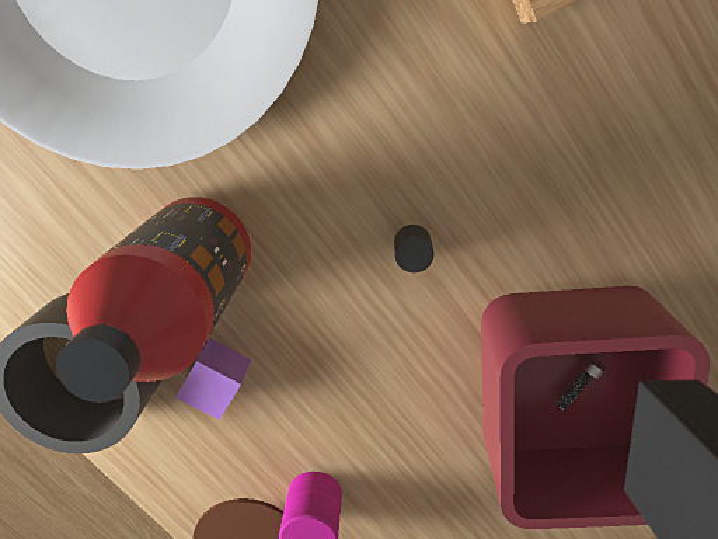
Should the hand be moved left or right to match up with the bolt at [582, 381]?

Right

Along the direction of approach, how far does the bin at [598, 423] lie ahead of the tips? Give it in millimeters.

~293 millimeters

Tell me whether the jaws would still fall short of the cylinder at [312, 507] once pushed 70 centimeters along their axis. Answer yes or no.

No

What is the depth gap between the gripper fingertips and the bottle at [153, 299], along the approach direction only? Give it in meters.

~0.174 meters

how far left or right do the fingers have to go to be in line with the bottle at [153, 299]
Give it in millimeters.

Left: 79 millimeters

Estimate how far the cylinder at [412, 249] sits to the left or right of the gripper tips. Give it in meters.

Right: 0.046 meters

